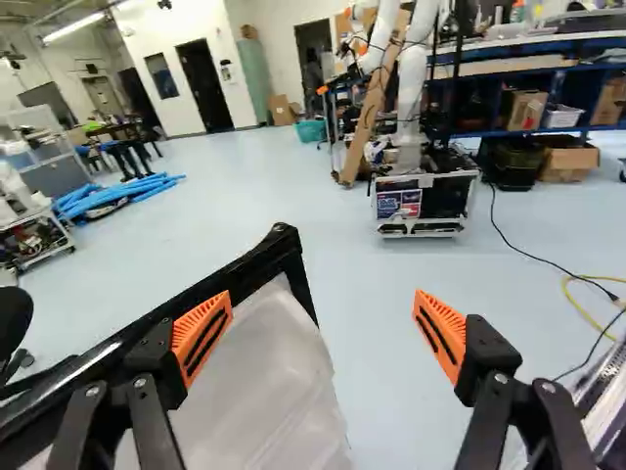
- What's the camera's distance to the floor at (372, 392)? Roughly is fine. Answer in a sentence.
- It's about 84 centimeters away.
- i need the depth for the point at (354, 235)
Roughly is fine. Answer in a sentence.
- I'd say 167 centimeters.
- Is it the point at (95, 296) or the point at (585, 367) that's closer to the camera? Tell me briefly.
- Going with the point at (585, 367).
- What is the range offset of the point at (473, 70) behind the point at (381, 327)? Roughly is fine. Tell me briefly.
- 65 centimeters farther.
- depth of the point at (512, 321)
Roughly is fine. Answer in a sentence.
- It's roughly 100 centimeters from the lens.
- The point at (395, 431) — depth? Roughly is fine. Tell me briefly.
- Maybe 74 centimeters.
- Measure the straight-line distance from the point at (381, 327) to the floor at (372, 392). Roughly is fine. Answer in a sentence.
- It's about 27 centimeters.
